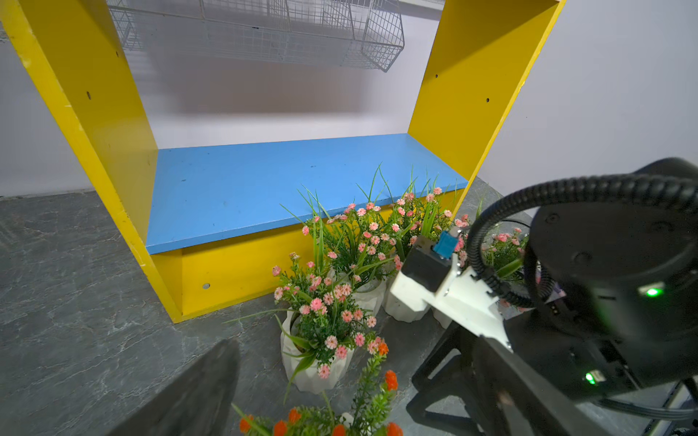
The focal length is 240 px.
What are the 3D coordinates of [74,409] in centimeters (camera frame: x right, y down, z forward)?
(-29.6, 19.5, 26.1)

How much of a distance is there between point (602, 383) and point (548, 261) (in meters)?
0.087

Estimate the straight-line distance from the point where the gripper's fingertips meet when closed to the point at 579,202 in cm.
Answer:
11.1

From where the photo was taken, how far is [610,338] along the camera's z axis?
11.8 centimetres

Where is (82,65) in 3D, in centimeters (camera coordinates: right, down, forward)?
(-21.3, -11.0, 19.2)

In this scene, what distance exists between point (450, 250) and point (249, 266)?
13.34 inches

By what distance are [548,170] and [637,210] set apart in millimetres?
682

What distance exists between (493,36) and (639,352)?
417 millimetres

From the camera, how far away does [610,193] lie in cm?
9.3

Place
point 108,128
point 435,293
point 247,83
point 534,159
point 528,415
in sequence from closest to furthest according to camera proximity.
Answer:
1. point 528,415
2. point 435,293
3. point 108,128
4. point 247,83
5. point 534,159

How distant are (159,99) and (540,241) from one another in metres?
0.651

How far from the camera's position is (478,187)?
74.5 cm

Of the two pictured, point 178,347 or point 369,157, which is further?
point 369,157

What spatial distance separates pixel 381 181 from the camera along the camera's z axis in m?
0.415

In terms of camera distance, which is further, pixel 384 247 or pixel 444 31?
pixel 444 31

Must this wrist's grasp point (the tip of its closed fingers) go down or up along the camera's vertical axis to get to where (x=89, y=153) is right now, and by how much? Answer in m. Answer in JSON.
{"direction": "up", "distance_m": 0.094}

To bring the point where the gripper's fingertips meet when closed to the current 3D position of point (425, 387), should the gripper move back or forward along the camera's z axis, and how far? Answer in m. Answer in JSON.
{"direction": "forward", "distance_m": 0.089}

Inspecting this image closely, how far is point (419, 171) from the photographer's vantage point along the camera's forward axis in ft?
1.499

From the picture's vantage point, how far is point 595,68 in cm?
53.0

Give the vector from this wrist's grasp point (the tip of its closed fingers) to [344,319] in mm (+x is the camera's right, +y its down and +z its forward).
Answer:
(-6, 40, 129)

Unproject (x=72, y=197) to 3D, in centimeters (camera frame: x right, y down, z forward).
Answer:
(-54.1, -3.2, 47.3)

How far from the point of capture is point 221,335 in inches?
13.22

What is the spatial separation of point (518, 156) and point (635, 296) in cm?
71.4

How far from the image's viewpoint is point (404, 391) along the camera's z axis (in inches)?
12.64

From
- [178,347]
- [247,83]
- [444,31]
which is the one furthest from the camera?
[247,83]

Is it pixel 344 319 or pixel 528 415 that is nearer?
pixel 528 415

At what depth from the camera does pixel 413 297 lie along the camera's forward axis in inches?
7.24
